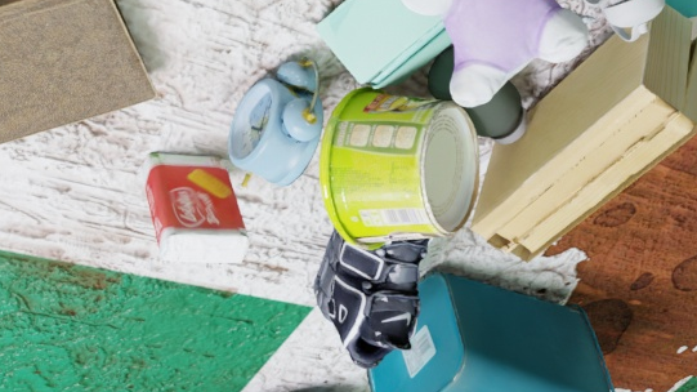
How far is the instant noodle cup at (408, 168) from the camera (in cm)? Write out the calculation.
Edge pixels: (318, 168), (479, 168)
True size ~ 14.2 cm
Apparent size = 479 - 318 = 161 px
Focal length ~ 1180 px
Depth = focal length * true size / apparent size = 1180 * 14.2 / 161 = 104.1 cm
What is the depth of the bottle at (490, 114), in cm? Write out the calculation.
Edge pixels: (435, 57), (523, 132)
True size ~ 10.7 cm
Apparent size = sqrt((523 - 435)**2 + (132 - 57)**2) = 116 px
Depth = focal length * true size / apparent size = 1180 * 10.7 / 116 = 108.8 cm
